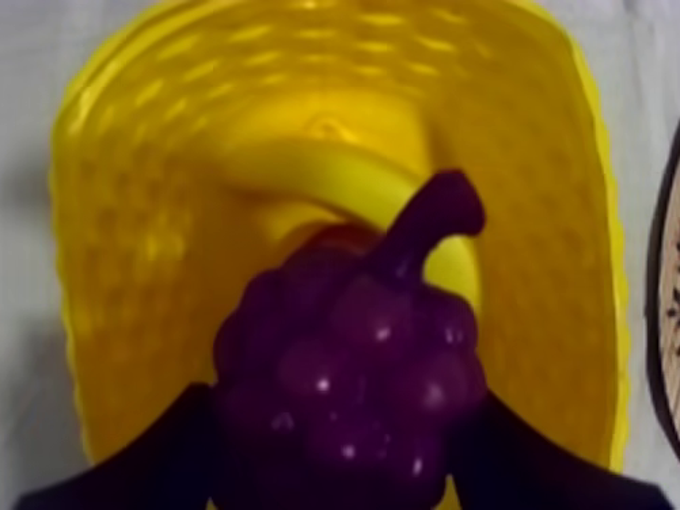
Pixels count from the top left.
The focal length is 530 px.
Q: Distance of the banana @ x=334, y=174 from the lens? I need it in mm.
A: 245mm
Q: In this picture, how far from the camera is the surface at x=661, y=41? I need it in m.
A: 0.265m
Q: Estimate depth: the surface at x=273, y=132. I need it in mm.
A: 256mm
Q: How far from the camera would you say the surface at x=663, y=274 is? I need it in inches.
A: 10.3in
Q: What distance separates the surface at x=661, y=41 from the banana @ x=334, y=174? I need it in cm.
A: 22.8cm
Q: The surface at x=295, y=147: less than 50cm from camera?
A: yes
